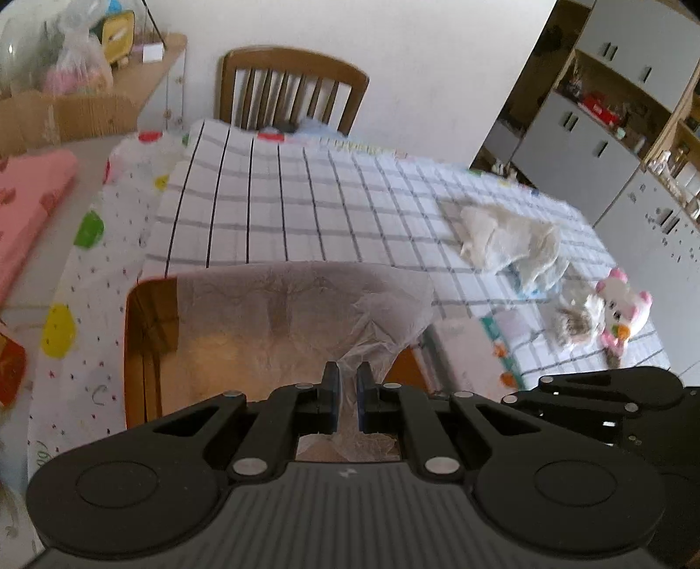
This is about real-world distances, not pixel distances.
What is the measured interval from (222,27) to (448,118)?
0.948 meters

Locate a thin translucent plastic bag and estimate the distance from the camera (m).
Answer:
(306,302), 0.178 m

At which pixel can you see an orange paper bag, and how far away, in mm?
[149,324], 212 mm

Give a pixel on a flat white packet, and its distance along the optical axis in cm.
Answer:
(468, 350), 28.0 cm

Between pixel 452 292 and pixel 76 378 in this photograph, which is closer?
pixel 76 378

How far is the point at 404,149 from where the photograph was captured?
1.289m

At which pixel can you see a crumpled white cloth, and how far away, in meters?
(508, 241), 0.396 meters

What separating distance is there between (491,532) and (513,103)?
11.217 ft

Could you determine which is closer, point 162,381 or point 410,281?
point 410,281

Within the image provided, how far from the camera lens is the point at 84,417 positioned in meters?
0.169

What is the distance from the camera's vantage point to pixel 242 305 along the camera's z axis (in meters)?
0.181

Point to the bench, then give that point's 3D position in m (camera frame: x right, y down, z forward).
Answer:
(306, 210), at (-0.045, -0.093, 0.365)

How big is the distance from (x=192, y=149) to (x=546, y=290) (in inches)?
20.35

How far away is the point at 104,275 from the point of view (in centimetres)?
24.2

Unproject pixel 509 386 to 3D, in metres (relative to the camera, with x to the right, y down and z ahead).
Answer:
(0.150, 0.087, 0.266)

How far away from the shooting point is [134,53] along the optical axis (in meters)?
0.536

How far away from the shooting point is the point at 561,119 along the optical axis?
1883 millimetres

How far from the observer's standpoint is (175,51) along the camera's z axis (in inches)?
24.12

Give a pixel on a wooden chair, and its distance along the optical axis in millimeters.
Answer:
[293, 88], 908 millimeters

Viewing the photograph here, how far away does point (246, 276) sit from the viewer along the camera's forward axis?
0.588 ft

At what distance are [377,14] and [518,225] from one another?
913 millimetres

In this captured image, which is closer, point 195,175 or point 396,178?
point 195,175

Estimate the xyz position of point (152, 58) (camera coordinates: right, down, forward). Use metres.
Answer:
(-0.468, -0.563, 0.532)
